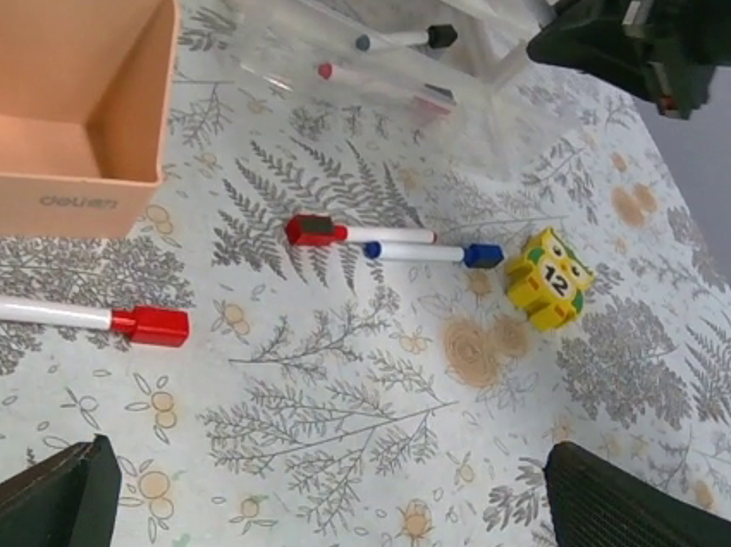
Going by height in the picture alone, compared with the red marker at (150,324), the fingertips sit lower.
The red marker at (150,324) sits 18.3 cm from the gripper's fingertips.
